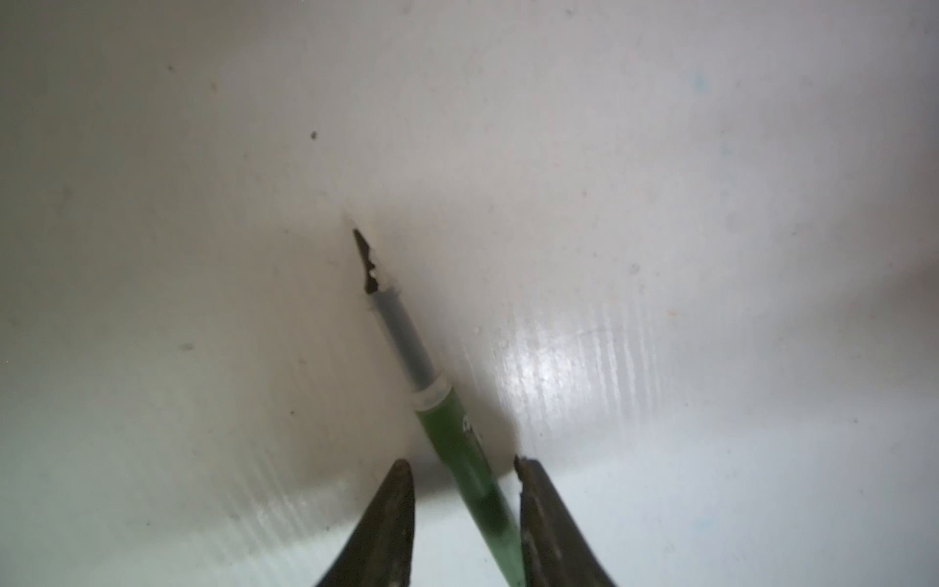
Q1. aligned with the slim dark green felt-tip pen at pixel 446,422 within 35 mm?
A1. Yes.

